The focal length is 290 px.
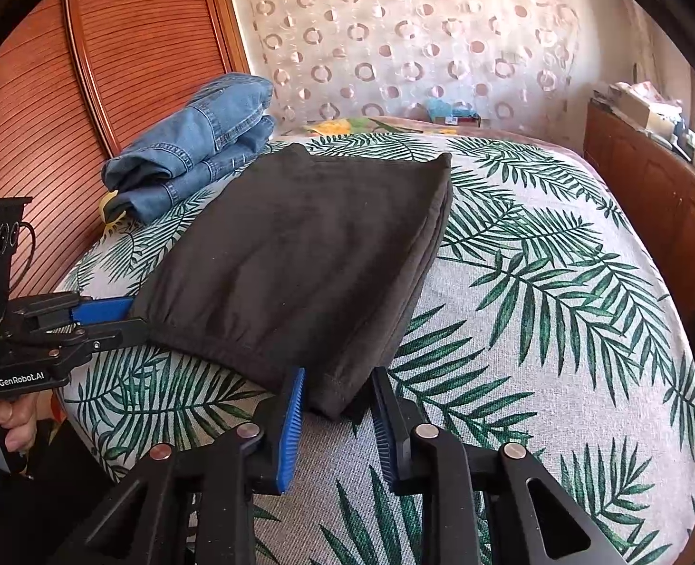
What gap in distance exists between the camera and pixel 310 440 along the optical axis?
11.4 centimetres

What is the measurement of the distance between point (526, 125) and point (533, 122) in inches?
2.14

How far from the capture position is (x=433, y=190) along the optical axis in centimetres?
22.8

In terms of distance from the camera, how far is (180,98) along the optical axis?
840 mm

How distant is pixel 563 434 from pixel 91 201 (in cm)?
106.5

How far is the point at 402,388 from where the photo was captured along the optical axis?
0.415 feet

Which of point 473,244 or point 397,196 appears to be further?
point 397,196

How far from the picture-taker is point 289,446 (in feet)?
0.24

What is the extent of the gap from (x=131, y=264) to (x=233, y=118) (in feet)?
0.76

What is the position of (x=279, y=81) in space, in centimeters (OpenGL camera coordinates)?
(-47.9, 151.7, -180.2)

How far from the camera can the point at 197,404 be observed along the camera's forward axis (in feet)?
0.43

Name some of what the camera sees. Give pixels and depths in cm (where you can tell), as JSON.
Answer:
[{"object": "small box", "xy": [453, 108], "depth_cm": 159.7}, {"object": "wooden headboard", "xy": [101, 72]}]

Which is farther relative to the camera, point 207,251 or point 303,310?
point 207,251

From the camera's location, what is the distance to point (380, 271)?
0.563 ft

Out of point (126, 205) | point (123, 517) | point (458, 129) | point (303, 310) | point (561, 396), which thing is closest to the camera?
point (123, 517)

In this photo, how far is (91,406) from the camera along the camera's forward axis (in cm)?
13.4

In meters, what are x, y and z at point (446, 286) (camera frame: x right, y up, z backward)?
(0.058, -0.002, -0.168)

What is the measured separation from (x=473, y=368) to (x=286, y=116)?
7.704 feet
